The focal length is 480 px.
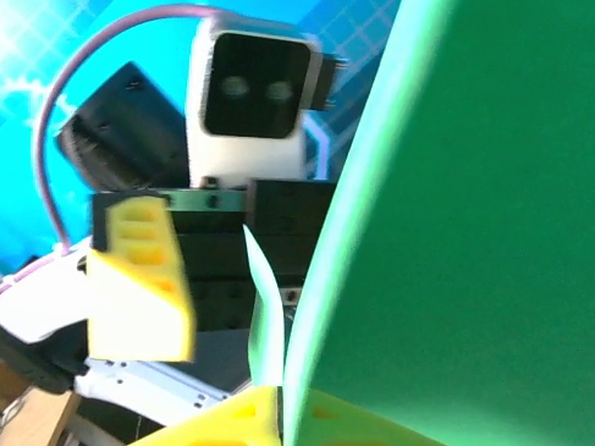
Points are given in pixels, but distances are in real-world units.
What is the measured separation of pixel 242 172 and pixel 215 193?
16 mm

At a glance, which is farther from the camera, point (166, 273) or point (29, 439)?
point (29, 439)

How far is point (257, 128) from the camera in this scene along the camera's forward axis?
0.199m

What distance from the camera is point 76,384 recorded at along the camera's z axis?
49.5 cm

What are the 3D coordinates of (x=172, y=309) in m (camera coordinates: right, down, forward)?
(-0.033, 0.023, 0.126)

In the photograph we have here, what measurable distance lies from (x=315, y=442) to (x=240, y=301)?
0.478ft

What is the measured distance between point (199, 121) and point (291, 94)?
0.039m

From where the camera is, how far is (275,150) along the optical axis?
0.209 metres

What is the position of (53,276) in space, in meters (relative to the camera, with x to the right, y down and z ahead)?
(-0.210, 0.046, 0.400)

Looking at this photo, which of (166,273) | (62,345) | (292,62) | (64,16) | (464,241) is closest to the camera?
(464,241)

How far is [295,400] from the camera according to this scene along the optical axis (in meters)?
0.079

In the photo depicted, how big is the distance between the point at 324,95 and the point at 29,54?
593 mm

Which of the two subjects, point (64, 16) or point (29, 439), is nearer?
point (64, 16)

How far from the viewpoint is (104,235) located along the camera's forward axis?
14.3cm

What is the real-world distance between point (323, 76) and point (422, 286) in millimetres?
108

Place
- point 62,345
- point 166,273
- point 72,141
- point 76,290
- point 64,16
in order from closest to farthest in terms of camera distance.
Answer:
point 166,273 < point 72,141 < point 76,290 < point 62,345 < point 64,16

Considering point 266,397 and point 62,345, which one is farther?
point 62,345

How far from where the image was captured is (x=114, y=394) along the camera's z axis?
498 mm

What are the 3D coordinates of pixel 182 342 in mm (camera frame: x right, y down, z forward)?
(-31, 32, 127)

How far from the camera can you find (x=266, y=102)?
0.193m

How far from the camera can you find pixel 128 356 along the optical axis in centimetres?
13.4

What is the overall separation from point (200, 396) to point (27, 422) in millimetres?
1373

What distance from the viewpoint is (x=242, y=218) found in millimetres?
214
